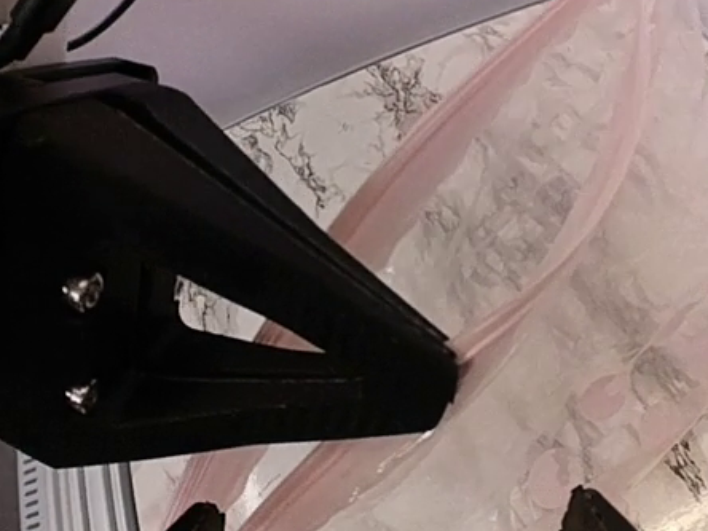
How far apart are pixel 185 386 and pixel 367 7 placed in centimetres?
64.7

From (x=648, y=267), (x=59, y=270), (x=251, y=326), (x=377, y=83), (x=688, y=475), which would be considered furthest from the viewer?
(x=377, y=83)

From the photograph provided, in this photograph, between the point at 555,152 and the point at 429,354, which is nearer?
the point at 429,354

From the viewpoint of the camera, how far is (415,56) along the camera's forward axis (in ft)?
1.995

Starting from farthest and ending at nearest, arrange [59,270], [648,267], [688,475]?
[648,267] > [688,475] > [59,270]

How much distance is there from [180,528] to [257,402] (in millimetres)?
26

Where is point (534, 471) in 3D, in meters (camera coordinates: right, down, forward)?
(0.116, 0.134, 0.328)

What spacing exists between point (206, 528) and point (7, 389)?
0.043m

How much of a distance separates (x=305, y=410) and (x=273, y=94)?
0.636 metres

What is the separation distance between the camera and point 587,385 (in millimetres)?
349

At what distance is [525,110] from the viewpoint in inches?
20.03

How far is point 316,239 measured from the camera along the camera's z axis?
92 mm

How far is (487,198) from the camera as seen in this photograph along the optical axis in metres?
0.462

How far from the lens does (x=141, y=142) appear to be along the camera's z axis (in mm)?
80

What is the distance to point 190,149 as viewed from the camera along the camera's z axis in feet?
0.291

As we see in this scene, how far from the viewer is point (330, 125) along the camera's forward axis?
57.7 centimetres

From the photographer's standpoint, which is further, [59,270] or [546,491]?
[546,491]

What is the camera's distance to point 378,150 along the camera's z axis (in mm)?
532

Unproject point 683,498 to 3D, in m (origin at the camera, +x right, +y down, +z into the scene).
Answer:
(0.207, 0.150, 0.285)

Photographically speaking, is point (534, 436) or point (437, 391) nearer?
point (437, 391)

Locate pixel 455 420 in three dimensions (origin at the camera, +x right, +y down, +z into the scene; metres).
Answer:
(0.069, 0.106, 0.364)

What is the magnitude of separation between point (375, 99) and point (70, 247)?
540mm

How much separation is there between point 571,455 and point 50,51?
0.351 metres
